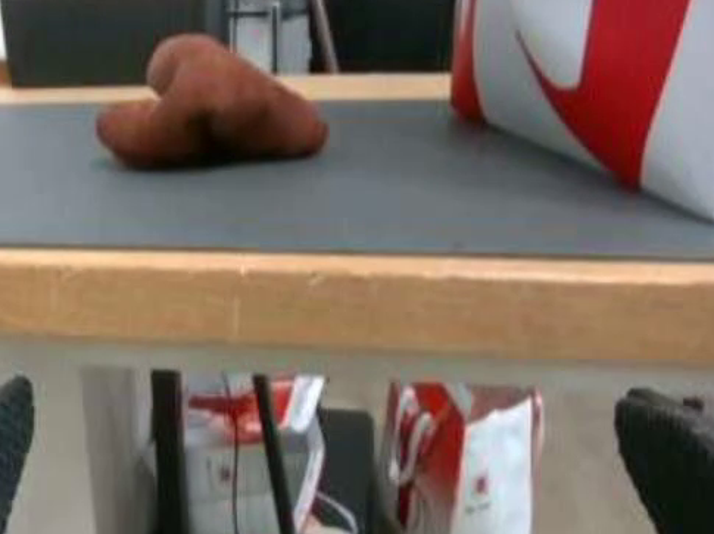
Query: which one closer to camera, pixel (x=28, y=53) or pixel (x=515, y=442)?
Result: Pixel (x=28, y=53).
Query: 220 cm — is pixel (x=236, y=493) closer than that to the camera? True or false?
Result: True.
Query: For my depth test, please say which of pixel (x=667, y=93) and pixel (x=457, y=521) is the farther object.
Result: Pixel (x=457, y=521).
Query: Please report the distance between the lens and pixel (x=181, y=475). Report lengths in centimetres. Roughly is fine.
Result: 120 cm.
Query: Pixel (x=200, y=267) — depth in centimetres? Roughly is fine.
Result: 27 cm.
